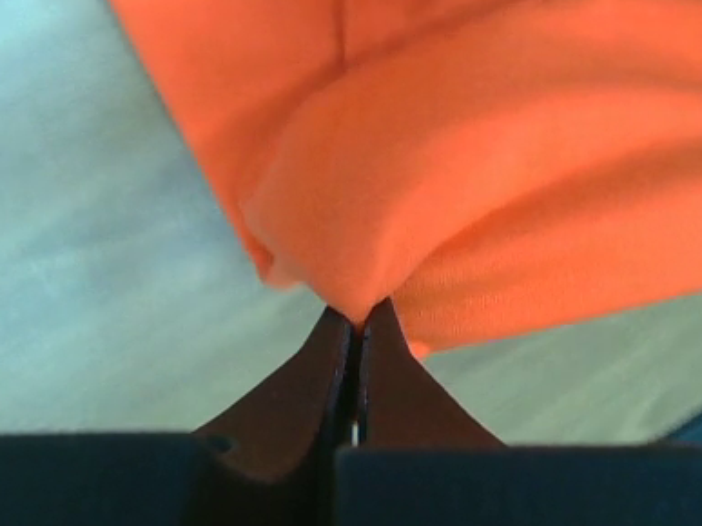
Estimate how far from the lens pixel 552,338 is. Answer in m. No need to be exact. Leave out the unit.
0.34
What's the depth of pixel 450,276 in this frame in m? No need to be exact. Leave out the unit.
0.16
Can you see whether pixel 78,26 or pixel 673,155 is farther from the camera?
pixel 78,26
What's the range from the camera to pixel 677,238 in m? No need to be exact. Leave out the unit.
0.18
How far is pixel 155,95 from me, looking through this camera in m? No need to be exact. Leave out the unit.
0.25
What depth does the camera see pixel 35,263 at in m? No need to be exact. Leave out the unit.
0.26
